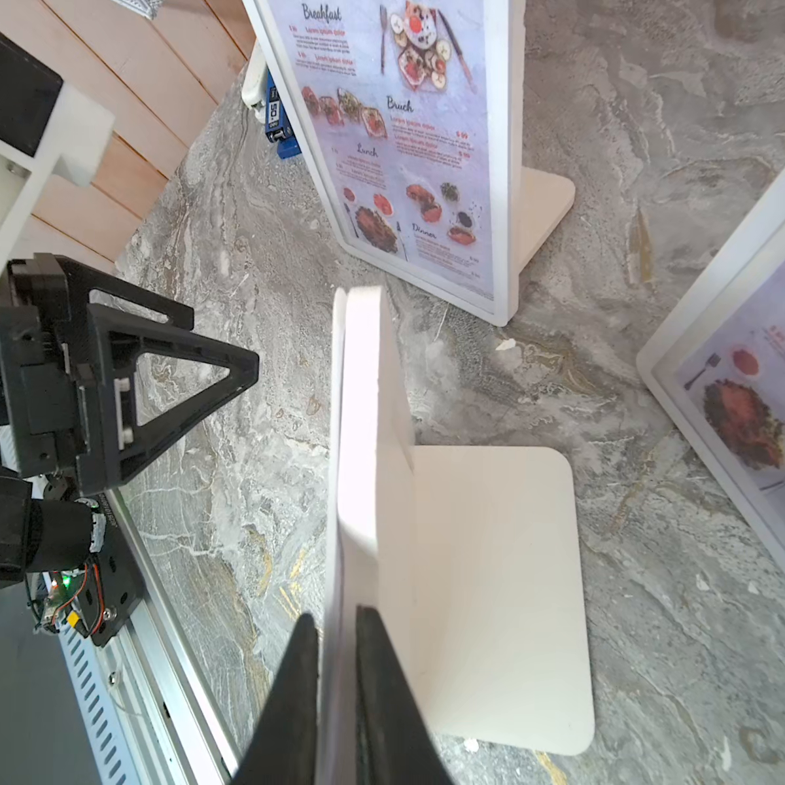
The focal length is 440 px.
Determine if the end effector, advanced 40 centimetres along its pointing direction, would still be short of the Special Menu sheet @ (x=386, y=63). No.
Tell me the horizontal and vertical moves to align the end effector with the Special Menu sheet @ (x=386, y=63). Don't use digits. Two centimetres to the right, twelve centimetres up.
